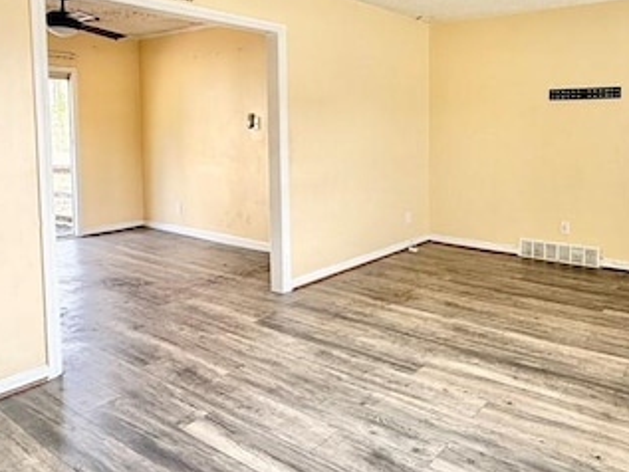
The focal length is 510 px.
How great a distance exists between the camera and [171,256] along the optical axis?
5.91 meters

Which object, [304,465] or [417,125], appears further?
[417,125]

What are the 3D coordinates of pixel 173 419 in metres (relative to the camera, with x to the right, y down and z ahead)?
(-0.62, 0.83, 2.76)

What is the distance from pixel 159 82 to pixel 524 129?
15.5 ft

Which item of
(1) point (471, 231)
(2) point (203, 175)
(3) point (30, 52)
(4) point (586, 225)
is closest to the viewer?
(3) point (30, 52)

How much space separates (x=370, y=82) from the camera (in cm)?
490

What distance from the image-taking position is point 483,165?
17.3 ft

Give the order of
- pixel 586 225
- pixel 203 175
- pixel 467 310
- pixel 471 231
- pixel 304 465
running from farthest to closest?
pixel 203 175 > pixel 471 231 > pixel 586 225 > pixel 467 310 > pixel 304 465

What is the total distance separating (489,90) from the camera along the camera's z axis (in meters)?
5.04

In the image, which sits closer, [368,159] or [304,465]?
[304,465]

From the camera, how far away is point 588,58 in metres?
4.22

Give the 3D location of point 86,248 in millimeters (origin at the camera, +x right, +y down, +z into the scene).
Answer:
(-2444, 58, 6390)

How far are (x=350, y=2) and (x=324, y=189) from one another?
1.78m

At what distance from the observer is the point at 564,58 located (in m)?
4.38

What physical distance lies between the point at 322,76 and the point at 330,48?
0.92ft

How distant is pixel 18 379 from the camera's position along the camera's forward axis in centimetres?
321

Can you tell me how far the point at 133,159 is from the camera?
734 cm

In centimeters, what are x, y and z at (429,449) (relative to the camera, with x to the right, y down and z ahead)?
(53, 91, 231)

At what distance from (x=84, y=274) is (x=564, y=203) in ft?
15.2

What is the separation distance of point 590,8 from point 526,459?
4.02 m

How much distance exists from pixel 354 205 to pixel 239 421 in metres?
2.69

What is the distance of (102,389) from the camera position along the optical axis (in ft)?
10.3

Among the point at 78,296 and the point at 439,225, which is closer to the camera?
the point at 78,296
